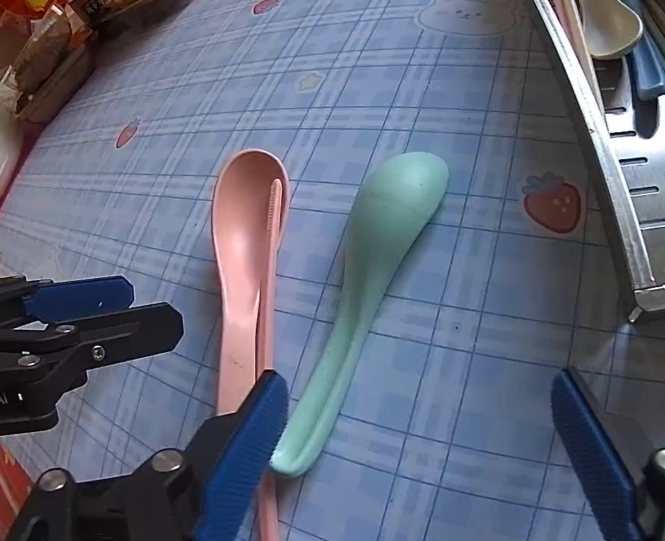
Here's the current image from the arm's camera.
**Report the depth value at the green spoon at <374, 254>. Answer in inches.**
Close to 6.8in.

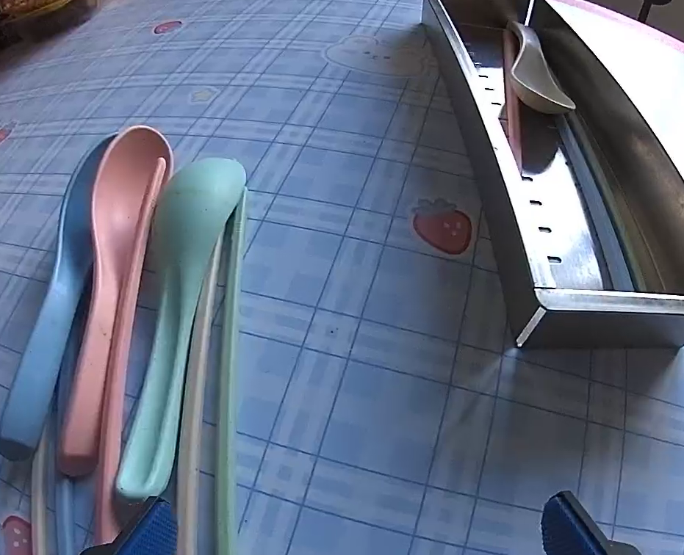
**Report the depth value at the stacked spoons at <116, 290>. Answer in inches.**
Close to 6.0in.

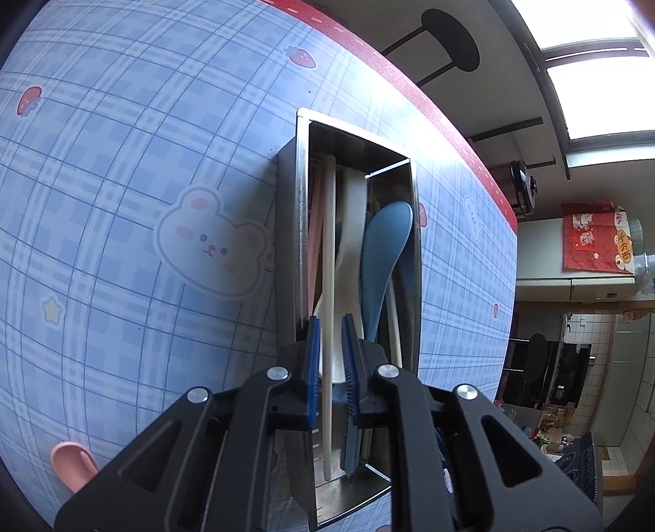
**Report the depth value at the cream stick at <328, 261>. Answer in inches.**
Close to 6.2in.

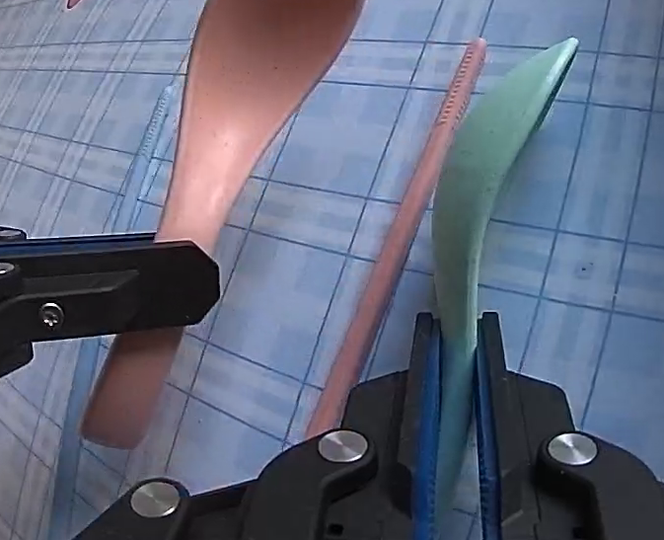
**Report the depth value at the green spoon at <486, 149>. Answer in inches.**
Close to 4.8in.

